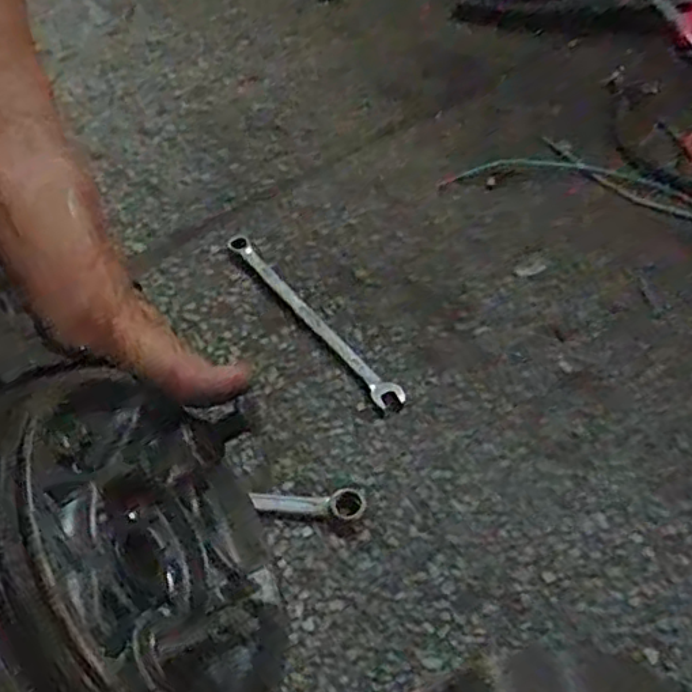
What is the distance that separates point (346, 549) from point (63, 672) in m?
0.13

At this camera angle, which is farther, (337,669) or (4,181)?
(337,669)

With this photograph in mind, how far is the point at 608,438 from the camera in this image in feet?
1.29

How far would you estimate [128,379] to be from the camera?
24.3 cm

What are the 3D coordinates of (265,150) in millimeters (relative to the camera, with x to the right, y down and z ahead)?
(-52, -123, 488)

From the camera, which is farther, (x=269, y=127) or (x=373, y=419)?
(x=269, y=127)

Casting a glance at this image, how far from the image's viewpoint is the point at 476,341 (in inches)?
16.41

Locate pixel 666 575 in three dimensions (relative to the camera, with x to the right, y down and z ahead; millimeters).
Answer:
(139, 101, 353)

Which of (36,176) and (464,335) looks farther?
(464,335)

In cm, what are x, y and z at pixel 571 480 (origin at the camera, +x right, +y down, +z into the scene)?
(10.4, 6.3, 37.5)

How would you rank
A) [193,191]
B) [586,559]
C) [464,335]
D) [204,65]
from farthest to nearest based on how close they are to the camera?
[204,65], [193,191], [464,335], [586,559]

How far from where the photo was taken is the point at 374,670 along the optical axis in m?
0.32

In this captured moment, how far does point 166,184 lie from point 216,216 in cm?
4.9

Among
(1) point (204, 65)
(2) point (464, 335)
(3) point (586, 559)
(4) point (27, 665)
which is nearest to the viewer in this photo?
(4) point (27, 665)

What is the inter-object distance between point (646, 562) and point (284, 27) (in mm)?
451

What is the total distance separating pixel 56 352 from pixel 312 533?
0.515ft

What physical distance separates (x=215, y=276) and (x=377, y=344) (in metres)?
0.10

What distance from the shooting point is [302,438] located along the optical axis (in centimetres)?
37.6

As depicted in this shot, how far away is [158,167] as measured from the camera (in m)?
0.48

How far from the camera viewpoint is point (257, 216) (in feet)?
1.49

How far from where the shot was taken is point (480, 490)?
1.210 ft

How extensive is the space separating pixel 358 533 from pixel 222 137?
0.27 metres

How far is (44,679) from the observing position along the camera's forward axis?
29.5 centimetres
